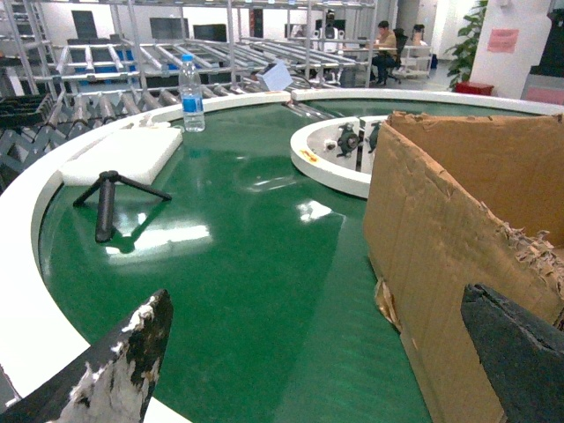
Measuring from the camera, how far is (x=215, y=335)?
1.245 ft

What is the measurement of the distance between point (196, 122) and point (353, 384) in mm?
928

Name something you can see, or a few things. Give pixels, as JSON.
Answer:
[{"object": "white pillar", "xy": [502, 39]}, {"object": "desk", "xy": [384, 48]}]

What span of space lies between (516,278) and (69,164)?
0.813m

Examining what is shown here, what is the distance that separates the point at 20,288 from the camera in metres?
0.387

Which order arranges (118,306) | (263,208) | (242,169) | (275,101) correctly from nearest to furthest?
(118,306)
(263,208)
(242,169)
(275,101)

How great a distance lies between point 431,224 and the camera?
28.7 centimetres

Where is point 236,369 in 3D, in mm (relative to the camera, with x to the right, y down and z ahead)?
(-51, 145, 341)

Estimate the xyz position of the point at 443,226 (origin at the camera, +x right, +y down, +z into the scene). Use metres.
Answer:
(0.116, 0.005, 0.267)

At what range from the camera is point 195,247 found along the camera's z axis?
0.534 m

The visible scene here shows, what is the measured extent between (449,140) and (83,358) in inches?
17.75

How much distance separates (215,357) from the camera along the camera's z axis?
35.3cm

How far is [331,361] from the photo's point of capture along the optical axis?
348 millimetres

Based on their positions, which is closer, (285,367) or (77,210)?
(285,367)

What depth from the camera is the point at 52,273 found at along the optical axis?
0.483 meters

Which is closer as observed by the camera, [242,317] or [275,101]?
[242,317]

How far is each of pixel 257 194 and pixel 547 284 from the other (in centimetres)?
56.0

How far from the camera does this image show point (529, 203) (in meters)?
0.488
